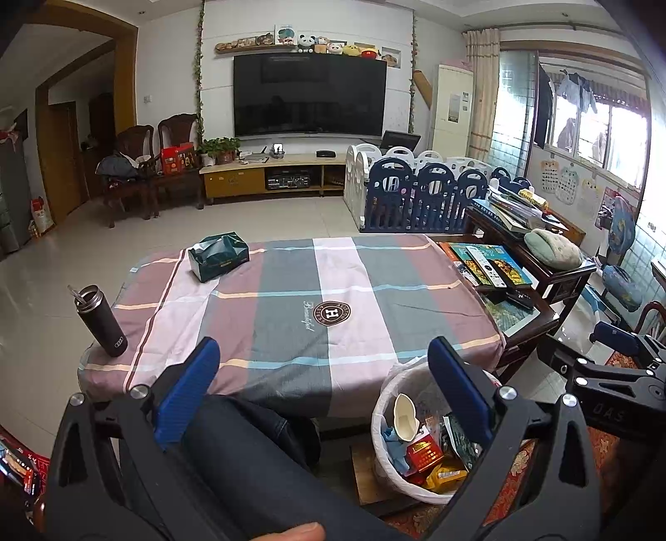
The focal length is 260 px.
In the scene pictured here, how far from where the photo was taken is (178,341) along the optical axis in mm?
460

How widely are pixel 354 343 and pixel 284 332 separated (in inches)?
5.70

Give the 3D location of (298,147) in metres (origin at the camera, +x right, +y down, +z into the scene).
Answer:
(-0.267, -1.338, 2.620)

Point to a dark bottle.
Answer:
(102, 321)

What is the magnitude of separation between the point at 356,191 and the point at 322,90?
4.301ft

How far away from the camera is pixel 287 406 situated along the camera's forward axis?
39.8 centimetres

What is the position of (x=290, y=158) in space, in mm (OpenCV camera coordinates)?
(-323, -1114, 2447)

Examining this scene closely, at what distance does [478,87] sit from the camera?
6.639ft

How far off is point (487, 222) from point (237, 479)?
109.9 centimetres

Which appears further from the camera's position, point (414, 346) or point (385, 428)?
point (414, 346)

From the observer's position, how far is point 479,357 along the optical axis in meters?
0.455

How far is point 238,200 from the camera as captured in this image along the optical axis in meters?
2.527

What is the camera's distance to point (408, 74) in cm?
226.2

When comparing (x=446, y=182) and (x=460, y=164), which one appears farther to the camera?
(x=460, y=164)

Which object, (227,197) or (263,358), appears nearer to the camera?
(263,358)

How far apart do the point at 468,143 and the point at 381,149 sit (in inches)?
42.98

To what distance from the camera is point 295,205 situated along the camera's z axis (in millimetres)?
2397

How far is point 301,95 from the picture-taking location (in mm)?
2266
